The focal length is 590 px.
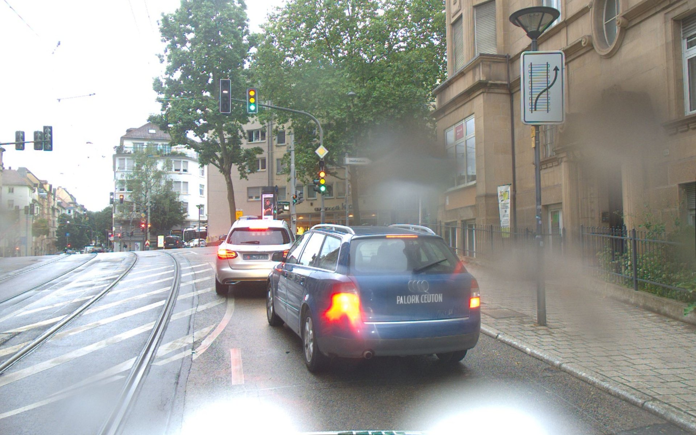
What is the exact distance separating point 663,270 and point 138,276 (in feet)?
41.7

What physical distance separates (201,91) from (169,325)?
1878 inches

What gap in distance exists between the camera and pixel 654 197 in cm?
1218

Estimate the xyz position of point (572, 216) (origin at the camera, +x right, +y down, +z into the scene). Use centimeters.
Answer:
(535, 6, 1431)

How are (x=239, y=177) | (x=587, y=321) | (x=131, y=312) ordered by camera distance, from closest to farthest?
(x=587, y=321), (x=131, y=312), (x=239, y=177)

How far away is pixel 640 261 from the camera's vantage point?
9.70 meters

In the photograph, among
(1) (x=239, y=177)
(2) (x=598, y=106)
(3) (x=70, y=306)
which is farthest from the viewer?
(1) (x=239, y=177)

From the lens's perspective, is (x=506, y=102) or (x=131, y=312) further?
(x=506, y=102)

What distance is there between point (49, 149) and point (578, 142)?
28.3 m

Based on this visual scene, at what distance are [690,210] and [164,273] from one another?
1300 cm

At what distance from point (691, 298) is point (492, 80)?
10.7 m

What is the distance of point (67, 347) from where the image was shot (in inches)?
285

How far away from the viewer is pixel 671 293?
29.8 ft

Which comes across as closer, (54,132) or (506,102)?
(506,102)

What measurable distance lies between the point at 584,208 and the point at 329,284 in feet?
35.2

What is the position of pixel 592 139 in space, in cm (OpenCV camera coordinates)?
(543, -162, 1330)

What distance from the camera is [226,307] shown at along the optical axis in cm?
1018

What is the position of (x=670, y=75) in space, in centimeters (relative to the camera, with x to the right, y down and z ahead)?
(643, -269, 1188)

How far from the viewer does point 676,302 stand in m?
8.54

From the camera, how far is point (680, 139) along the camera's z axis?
1164cm

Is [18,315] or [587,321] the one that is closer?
[587,321]

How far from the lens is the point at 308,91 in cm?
4838

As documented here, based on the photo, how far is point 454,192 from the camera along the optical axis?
20.5 metres
